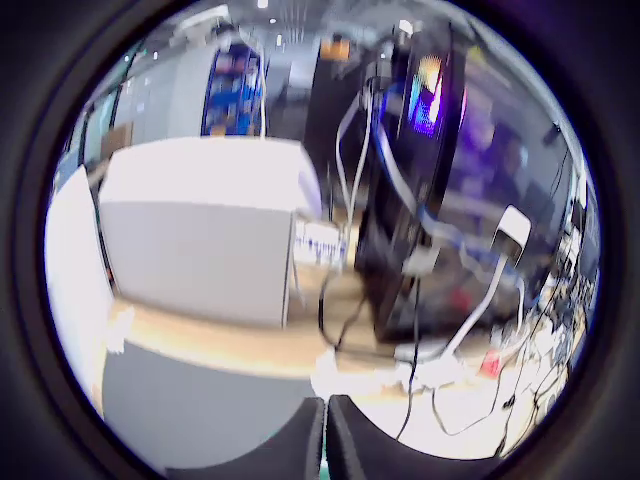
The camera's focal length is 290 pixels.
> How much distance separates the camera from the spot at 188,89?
3173 mm
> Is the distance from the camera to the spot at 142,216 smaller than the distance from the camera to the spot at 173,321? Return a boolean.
true
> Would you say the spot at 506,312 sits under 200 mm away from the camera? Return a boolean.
false
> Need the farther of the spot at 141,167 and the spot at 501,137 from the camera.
the spot at 141,167
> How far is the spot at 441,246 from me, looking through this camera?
321 mm
